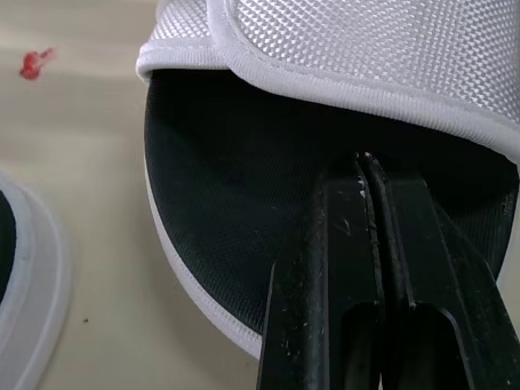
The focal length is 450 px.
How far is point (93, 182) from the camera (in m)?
0.126
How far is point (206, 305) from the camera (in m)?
0.086
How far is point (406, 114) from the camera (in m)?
0.083
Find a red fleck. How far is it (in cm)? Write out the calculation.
Position in the image: (34, 60)
Endpoints: (22, 77), (42, 52)
Span in the image = sqrt((42 - 22)^2 + (77 - 52)^2) = 32 px
Real span: about 1.0 cm
Distance from the camera = focal length * real span / span in the image = 450 * 1.0 / 32 = 14.1 cm
